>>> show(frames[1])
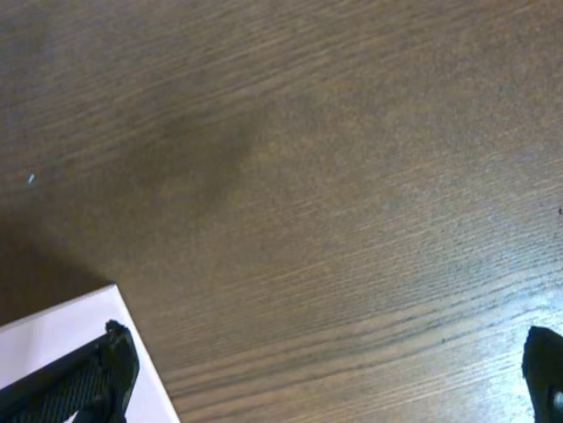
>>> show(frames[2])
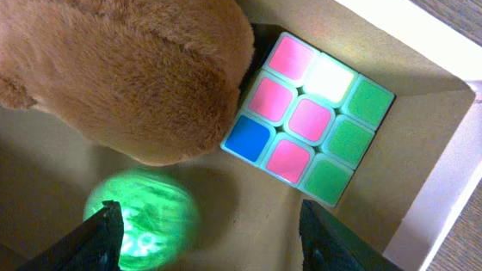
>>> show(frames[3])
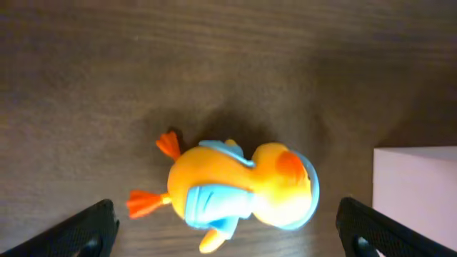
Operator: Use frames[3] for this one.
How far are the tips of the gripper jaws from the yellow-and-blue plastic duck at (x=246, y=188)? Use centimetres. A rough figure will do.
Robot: 5
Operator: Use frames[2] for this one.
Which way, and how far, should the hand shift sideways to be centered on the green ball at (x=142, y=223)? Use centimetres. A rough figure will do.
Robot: left: 3
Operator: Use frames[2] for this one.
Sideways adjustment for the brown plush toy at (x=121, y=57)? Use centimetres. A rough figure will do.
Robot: left: 2
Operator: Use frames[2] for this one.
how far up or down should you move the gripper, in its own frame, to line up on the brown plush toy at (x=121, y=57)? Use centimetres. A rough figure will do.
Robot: up: 5
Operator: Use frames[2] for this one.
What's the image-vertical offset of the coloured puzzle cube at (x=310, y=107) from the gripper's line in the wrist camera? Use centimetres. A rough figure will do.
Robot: up: 3
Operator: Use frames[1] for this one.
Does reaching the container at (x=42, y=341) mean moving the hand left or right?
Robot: left
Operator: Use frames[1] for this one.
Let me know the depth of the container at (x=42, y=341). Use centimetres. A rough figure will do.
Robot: 23
